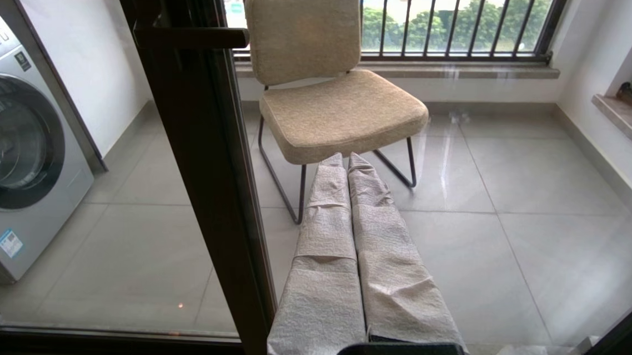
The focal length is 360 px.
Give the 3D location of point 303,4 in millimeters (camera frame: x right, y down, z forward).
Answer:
(-47, -675, 1441)

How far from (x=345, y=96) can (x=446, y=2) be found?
2.462 feet

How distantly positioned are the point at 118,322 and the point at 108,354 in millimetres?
120

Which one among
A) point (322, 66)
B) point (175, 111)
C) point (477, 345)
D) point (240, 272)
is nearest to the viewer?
point (175, 111)

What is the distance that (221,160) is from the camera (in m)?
0.500

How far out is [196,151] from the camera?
0.489 metres

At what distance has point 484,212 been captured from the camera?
1465 millimetres

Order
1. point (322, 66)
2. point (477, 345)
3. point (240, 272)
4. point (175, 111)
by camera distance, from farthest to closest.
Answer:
1. point (322, 66)
2. point (477, 345)
3. point (240, 272)
4. point (175, 111)

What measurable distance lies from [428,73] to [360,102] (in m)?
0.631

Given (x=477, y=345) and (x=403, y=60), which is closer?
(x=477, y=345)

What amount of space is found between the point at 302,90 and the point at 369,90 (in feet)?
0.917

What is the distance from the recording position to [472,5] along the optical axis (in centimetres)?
174.2

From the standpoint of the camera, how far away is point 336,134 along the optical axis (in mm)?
1266

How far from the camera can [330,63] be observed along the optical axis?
1.599m

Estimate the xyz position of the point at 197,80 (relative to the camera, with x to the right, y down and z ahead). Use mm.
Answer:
(-135, -111, 420)

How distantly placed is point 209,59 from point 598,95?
1902mm

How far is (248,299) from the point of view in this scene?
0.737 meters

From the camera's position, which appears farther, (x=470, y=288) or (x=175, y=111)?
(x=470, y=288)

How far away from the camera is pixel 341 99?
1.471m

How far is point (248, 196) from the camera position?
0.587m

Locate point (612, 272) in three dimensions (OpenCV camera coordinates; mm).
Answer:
(1039, 332, 1252)

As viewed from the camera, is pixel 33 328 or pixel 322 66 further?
pixel 322 66

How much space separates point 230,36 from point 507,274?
1.273 meters
